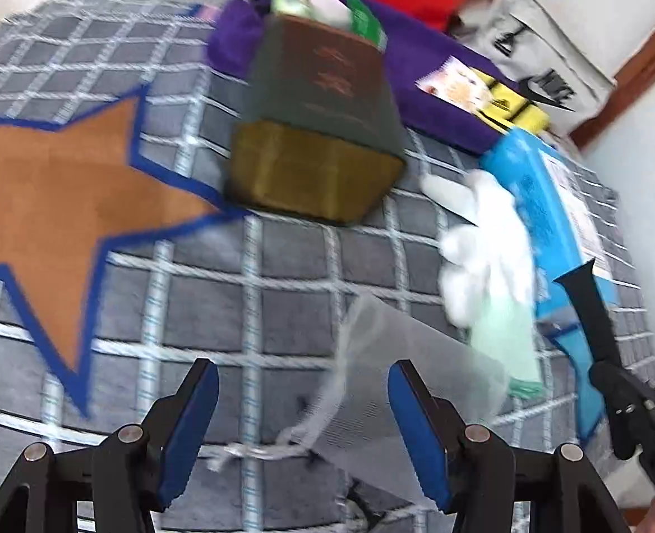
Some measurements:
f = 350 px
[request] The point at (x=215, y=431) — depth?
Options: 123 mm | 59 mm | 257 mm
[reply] 123 mm
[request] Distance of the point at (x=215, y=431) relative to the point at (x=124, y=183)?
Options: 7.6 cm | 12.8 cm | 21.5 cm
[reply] 12.8 cm
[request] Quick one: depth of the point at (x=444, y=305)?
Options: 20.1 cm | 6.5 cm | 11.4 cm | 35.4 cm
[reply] 20.1 cm
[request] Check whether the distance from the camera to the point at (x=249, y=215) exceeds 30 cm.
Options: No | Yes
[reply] No
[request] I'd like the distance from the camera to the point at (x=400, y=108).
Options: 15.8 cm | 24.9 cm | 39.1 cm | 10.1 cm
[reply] 24.9 cm
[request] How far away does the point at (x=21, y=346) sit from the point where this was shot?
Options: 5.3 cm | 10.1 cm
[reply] 10.1 cm
